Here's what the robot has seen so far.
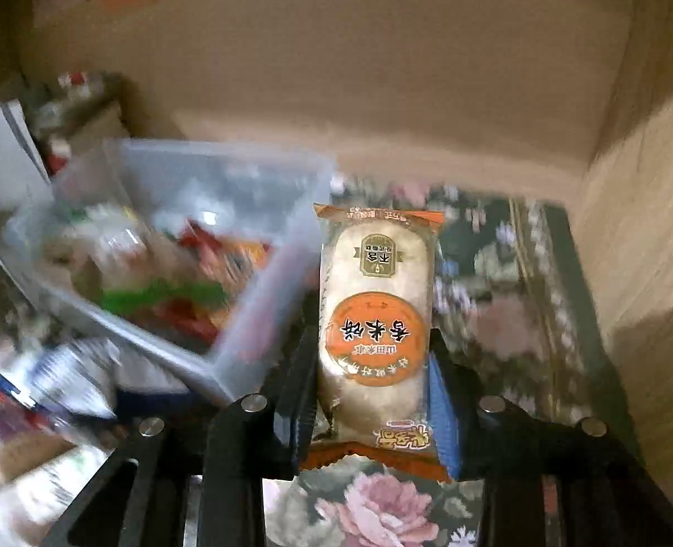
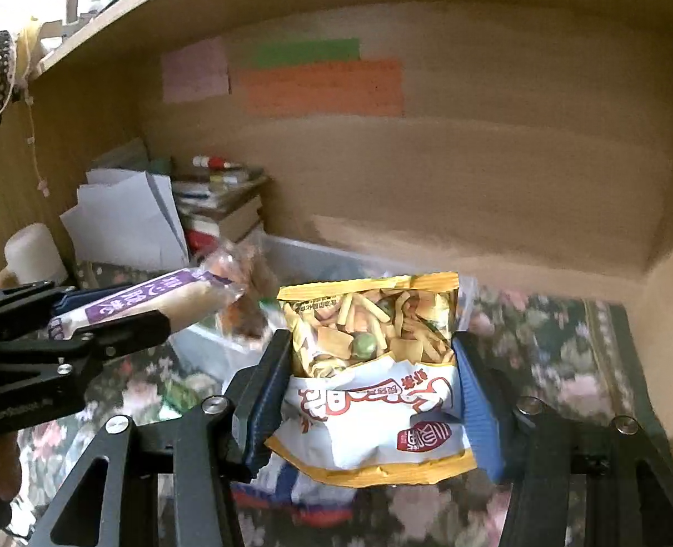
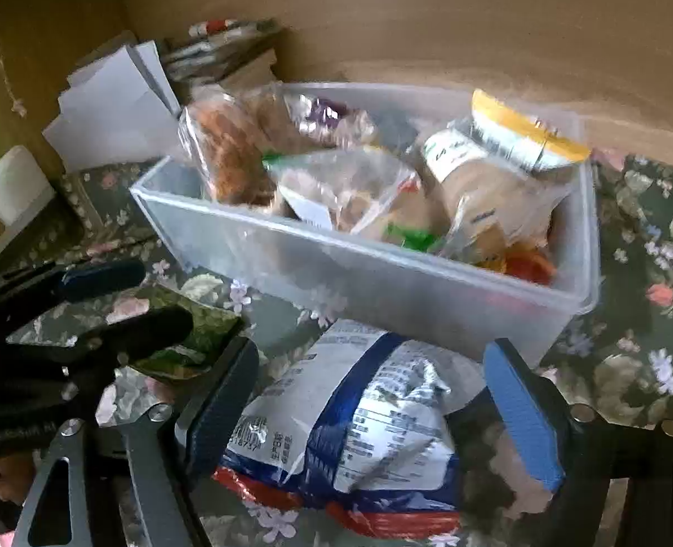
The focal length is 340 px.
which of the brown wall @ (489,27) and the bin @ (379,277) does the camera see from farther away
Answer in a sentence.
Depth comparison of the brown wall @ (489,27) and the bin @ (379,277): the farther is the brown wall.
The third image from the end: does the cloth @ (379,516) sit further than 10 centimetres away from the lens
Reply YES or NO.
YES.
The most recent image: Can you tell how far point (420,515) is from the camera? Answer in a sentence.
Point (420,515) sits 8.4 centimetres from the camera.
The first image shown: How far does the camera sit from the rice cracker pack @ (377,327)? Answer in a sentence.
Seen from the camera, the rice cracker pack @ (377,327) lies at a depth of 10.4 centimetres.
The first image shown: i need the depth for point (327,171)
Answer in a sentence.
The range from the camera to point (327,171) is 22.1 centimetres.
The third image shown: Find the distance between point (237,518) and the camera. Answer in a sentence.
The estimated depth of point (237,518) from the camera is 12.4 centimetres.
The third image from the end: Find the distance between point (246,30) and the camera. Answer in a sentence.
The distance from the camera to point (246,30) is 24.6 centimetres.
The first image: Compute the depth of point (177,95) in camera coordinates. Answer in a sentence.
Along the camera's viewing axis, point (177,95) is 31.3 centimetres out.
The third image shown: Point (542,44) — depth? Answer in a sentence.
The camera depth at point (542,44) is 20.2 centimetres.
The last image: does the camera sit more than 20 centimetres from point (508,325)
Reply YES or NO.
NO.
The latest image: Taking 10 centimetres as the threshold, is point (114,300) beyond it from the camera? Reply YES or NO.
YES.
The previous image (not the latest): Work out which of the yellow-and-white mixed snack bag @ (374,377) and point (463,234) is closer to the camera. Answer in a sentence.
Looking at the yellow-and-white mixed snack bag @ (374,377) and point (463,234), what sits nearer the lens is the yellow-and-white mixed snack bag @ (374,377).
